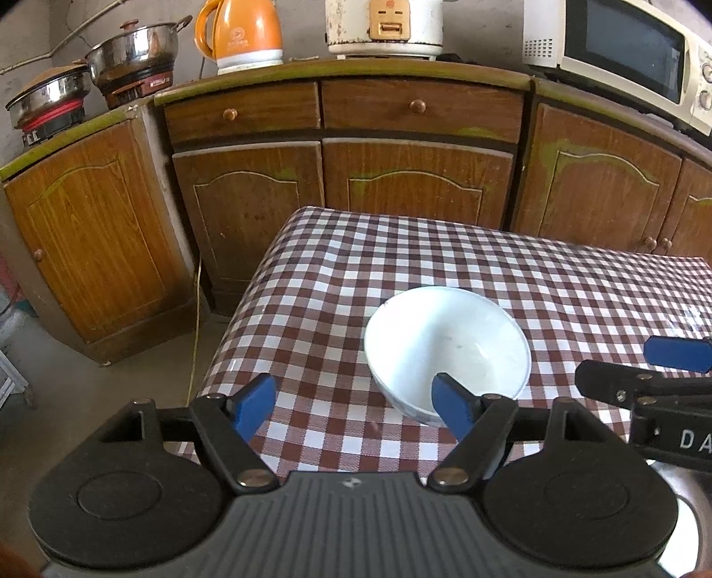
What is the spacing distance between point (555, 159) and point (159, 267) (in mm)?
948

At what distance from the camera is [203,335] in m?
0.92

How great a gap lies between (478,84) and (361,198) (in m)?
0.32

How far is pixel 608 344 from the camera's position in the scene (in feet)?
1.00

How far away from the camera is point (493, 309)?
0.27 m

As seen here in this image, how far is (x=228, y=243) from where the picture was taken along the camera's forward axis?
30.88 inches

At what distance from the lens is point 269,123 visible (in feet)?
1.85

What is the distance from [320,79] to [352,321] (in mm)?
452

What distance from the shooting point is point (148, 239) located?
2.327 ft

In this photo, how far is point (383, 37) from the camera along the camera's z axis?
49.2 centimetres

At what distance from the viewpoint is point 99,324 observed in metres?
0.73

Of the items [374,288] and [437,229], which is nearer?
[374,288]

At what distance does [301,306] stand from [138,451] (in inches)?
11.53

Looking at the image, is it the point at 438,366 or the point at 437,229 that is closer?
the point at 438,366

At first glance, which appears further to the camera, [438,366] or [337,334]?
[337,334]

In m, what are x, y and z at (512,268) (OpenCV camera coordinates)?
(0.211, -0.043, 0.403)

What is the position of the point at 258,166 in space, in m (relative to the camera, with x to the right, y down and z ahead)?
(-0.198, -0.280, 0.624)

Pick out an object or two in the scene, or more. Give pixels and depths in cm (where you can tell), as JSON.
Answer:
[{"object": "orange electric kettle", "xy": [242, 33], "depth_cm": 51.7}, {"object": "round white ceramic bowl", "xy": [447, 342], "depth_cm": 29.0}, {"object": "cream microwave oven", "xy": [623, 53]}, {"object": "checked tabletop", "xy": [445, 248], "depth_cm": 43.9}]
